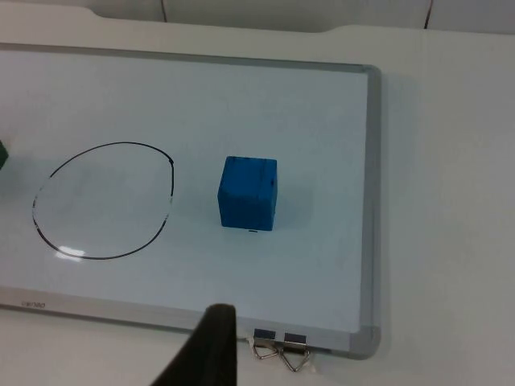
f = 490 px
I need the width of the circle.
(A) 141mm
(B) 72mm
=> A
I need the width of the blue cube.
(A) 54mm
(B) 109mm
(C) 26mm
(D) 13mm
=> A
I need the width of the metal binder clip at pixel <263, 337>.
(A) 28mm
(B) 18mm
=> B
